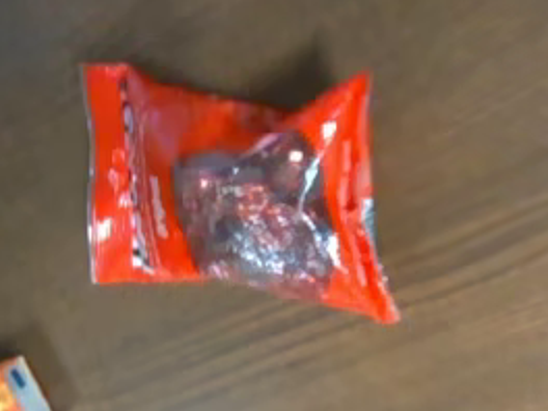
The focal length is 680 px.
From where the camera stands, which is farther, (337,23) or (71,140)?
(71,140)

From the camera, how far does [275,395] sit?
0.352 m

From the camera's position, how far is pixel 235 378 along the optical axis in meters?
0.359

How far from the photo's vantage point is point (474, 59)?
29.2cm

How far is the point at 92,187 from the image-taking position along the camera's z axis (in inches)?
14.00

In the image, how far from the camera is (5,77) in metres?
0.388

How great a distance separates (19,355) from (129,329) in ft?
0.271

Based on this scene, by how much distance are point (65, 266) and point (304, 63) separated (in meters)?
0.182

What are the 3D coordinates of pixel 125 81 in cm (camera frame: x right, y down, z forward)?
(-7.1, -5.9, 33.1)

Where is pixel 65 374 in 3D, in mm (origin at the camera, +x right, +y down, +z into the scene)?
(-124, 101, 403)

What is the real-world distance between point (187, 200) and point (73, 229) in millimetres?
111

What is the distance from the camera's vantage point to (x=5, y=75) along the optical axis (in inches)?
15.25

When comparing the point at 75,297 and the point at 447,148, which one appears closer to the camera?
the point at 447,148

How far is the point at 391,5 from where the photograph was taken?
30.3cm

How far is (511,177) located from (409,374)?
0.107 meters

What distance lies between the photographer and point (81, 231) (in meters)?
0.383

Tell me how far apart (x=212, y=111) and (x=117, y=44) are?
7.6 cm

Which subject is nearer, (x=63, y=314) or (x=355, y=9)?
(x=355, y=9)

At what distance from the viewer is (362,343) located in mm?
330

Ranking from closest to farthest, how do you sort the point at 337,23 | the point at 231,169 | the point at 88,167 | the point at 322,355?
the point at 231,169, the point at 337,23, the point at 322,355, the point at 88,167

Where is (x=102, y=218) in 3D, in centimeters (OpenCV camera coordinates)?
(-8.8, 0.7, 35.5)

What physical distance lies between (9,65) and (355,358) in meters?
0.248

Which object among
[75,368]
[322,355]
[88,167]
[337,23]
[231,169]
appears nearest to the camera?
[231,169]
